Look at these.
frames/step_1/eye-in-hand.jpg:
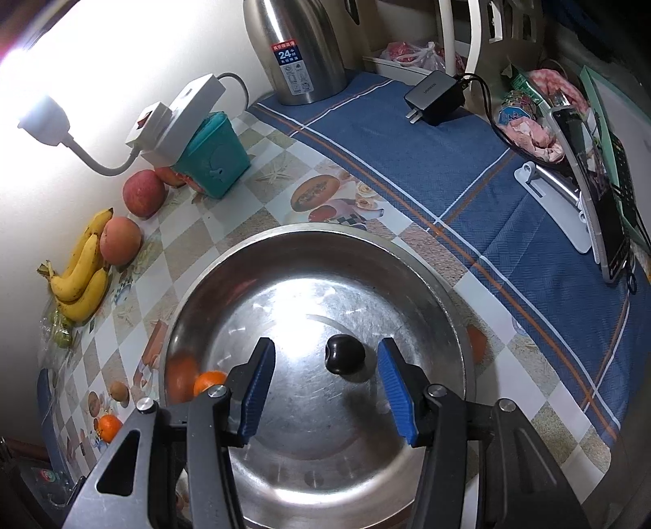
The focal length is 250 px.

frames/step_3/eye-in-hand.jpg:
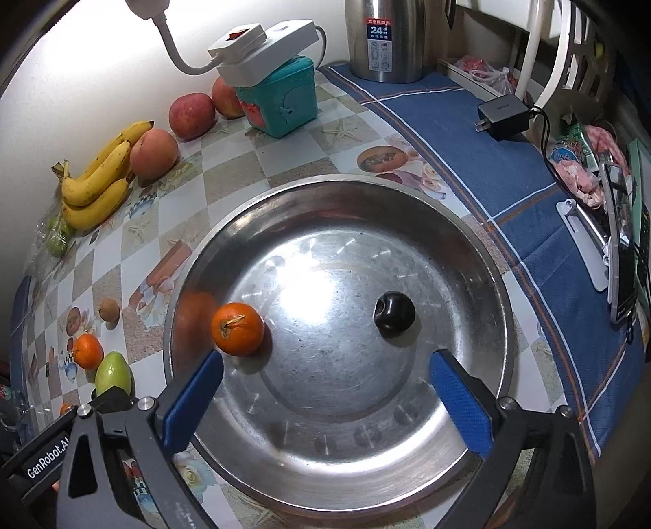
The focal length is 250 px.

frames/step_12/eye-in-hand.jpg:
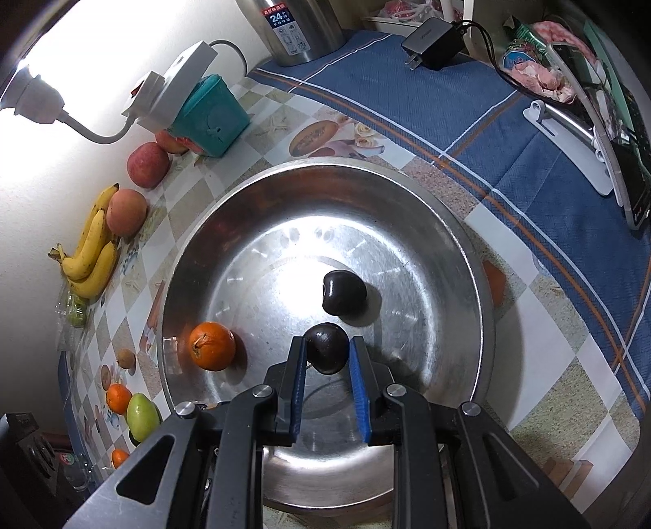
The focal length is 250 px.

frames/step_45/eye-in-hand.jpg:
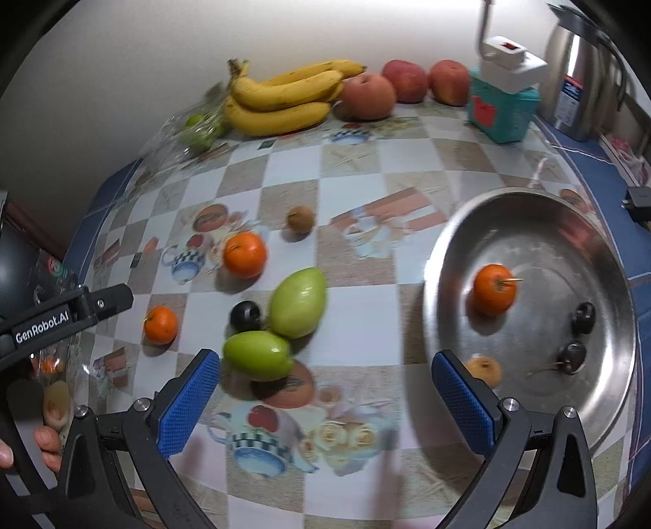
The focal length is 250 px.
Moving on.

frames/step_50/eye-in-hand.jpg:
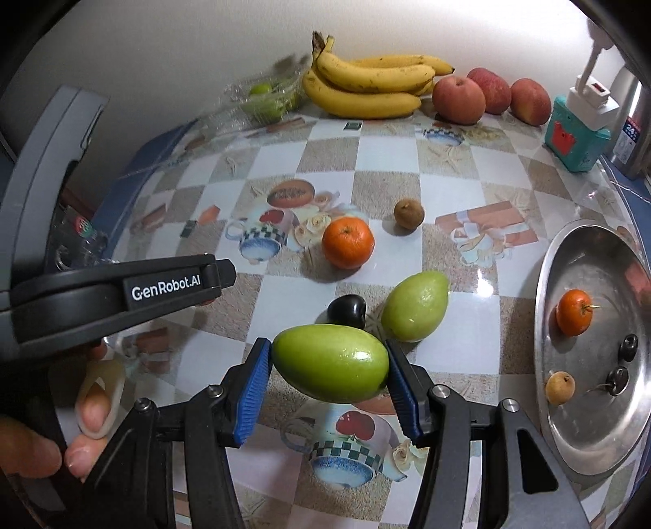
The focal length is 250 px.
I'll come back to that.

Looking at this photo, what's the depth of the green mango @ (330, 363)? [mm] ~98 millimetres
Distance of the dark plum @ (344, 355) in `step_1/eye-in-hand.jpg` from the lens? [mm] ~152 millimetres
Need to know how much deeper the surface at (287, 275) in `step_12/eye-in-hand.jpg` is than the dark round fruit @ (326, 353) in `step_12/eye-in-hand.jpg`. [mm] ~58 millimetres
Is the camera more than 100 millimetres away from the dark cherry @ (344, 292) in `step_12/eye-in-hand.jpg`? Yes
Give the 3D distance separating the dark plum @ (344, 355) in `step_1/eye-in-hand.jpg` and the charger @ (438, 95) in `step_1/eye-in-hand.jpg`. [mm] ~285 millimetres
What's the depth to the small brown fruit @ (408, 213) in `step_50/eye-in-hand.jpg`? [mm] ~185 millimetres
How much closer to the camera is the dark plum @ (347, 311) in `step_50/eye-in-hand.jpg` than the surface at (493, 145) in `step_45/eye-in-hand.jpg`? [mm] 61 millimetres
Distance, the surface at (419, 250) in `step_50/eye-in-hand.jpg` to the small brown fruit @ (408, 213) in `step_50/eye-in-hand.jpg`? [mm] ~32 millimetres
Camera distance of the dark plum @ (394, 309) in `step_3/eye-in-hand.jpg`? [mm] ~148 millimetres
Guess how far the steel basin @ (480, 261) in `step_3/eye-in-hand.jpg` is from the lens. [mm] ~142 millimetres
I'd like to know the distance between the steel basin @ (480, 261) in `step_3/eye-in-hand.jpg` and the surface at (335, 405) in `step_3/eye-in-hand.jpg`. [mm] ~136 millimetres
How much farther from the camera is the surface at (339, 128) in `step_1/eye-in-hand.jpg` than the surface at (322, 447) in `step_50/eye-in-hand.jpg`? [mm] 123 millimetres
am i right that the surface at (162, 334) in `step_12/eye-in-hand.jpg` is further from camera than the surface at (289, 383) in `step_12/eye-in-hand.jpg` Yes
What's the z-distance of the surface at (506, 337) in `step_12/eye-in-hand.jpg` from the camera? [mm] ~116 millimetres
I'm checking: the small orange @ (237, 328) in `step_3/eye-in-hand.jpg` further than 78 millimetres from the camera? Yes
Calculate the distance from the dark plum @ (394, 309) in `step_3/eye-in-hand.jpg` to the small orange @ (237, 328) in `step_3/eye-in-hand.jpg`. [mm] ~98 millimetres
